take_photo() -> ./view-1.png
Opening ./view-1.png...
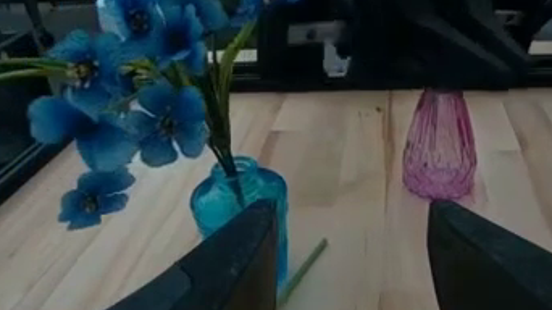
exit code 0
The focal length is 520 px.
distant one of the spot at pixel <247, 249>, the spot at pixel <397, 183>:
the spot at pixel <397, 183>
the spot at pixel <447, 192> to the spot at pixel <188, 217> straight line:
24 cm
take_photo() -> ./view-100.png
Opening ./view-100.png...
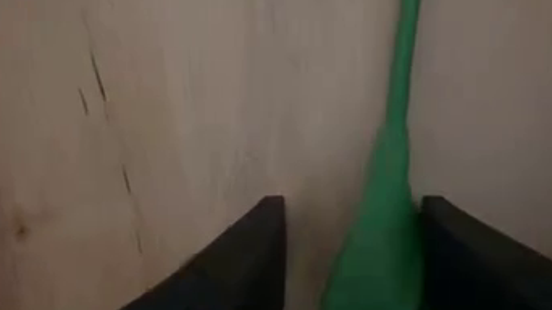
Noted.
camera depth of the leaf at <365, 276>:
10 cm
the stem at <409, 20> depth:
10 cm
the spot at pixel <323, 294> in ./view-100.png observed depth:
10 cm
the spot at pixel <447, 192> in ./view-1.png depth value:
46 cm
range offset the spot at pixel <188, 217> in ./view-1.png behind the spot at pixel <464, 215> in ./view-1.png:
40 cm
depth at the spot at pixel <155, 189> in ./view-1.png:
54 cm
